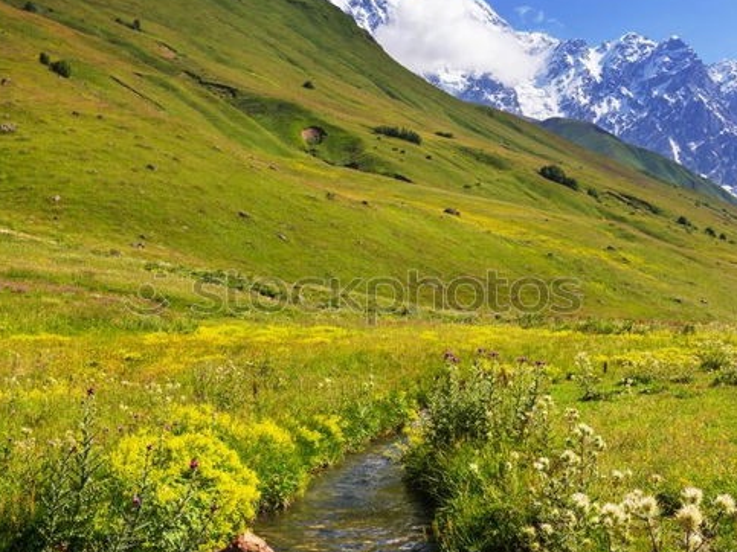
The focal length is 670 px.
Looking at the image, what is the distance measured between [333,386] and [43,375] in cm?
847

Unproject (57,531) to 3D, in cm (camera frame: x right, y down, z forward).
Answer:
(-402, 331, 847)

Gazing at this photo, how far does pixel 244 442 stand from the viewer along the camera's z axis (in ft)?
43.3

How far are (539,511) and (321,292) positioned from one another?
50509mm

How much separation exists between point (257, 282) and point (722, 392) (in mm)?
40537

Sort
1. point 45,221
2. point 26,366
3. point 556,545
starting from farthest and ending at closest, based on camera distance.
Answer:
1. point 45,221
2. point 26,366
3. point 556,545

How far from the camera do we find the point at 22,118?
259 ft

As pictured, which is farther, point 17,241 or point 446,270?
point 446,270

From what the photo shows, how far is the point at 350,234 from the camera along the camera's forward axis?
3097 inches

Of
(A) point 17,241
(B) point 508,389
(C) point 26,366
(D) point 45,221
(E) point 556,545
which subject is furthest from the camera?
(D) point 45,221

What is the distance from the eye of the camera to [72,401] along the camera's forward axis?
1496cm

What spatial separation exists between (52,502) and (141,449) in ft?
6.20

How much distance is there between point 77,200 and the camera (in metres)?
65.6

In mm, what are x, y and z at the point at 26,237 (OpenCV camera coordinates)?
(-27878, -3150, 54159)

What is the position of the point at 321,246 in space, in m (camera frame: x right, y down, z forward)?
(-5.20, -3.22, 73.48)

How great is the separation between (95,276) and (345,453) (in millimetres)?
30524

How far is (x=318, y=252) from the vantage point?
72.0 metres

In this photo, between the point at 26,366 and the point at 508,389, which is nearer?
the point at 508,389

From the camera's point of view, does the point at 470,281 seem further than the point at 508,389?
Yes

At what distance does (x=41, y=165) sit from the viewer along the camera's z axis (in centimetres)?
6967

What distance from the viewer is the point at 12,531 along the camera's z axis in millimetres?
8613

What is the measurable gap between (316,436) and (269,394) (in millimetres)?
4049

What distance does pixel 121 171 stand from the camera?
242ft
